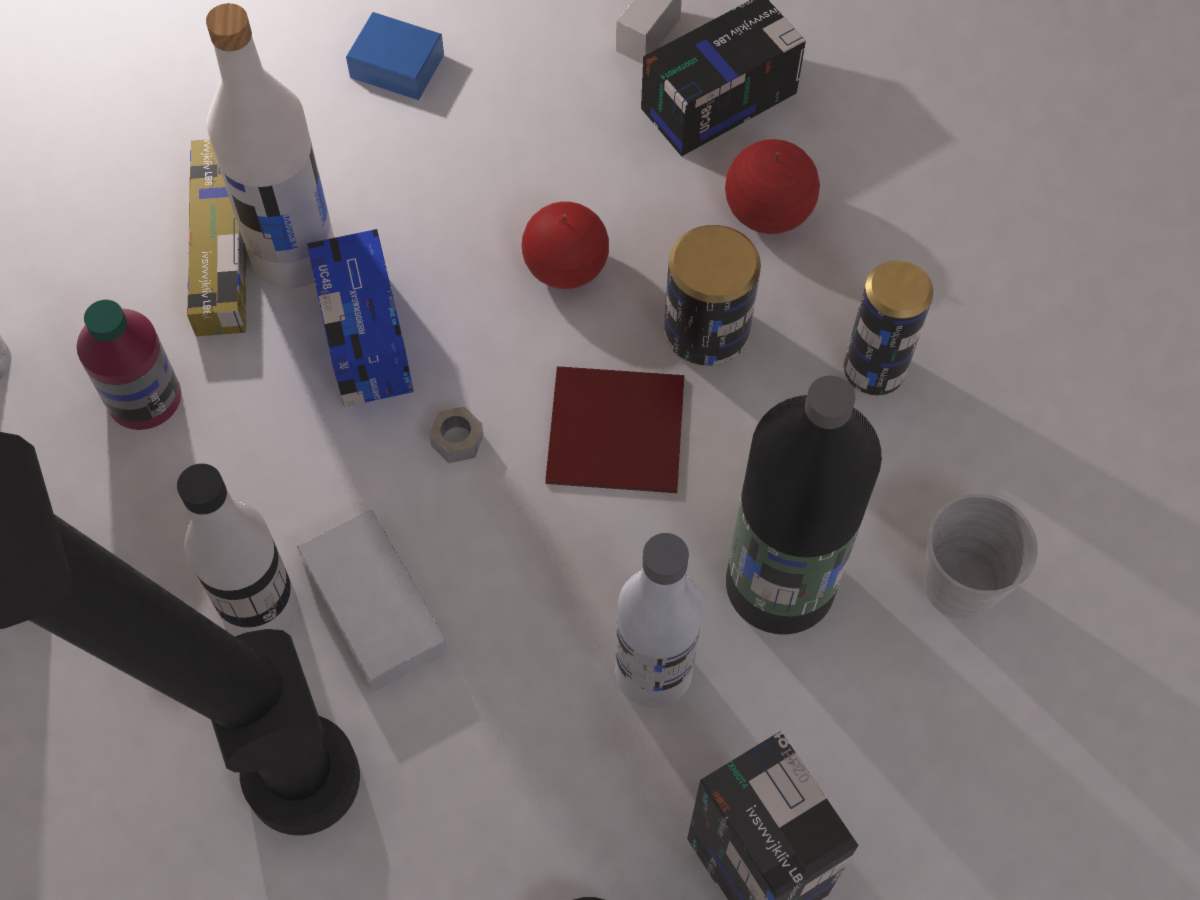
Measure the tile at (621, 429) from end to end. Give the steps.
True size ~ 10.8 cm
Opposite edges: (551, 424), (680, 434)
Apparent size = sqrt((680 - 551)**2 + (434 - 424)**2) = 129 px
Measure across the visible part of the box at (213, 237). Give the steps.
True size ~ 4.4 cm
Opposite edges: (189, 237), (241, 237)
Apparent size = 241 - 189 = 52 px
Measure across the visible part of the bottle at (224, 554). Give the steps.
True size ~ 5.8 cm
Opposite edges: (193, 568), (270, 535)
Apparent size = sqrt((270 - 193)**2 + (568 - 535)**2) = 84 px
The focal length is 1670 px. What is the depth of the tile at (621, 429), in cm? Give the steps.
Depth = focal length * true size / apparent size = 1670 * 10.8 / 129 = 139.8 cm
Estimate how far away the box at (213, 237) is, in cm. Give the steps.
Depth = focal length * true size / apparent size = 1670 * 4.4 / 52 = 141.3 cm
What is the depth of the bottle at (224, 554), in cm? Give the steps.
Depth = focal length * true size / apparent size = 1670 * 5.8 / 84 = 115.3 cm
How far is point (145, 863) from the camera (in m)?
1.226
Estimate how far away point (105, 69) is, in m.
1.555
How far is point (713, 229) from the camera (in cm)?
134.7
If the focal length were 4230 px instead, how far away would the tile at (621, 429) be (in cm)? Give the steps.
Depth = focal length * true size / apparent size = 4230 * 10.8 / 129 = 354.1 cm
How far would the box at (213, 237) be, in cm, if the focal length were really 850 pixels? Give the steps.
Depth = focal length * true size / apparent size = 850 * 4.4 / 52 = 71.9 cm
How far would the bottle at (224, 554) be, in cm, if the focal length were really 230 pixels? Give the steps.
Depth = focal length * true size / apparent size = 230 * 5.8 / 84 = 15.9 cm
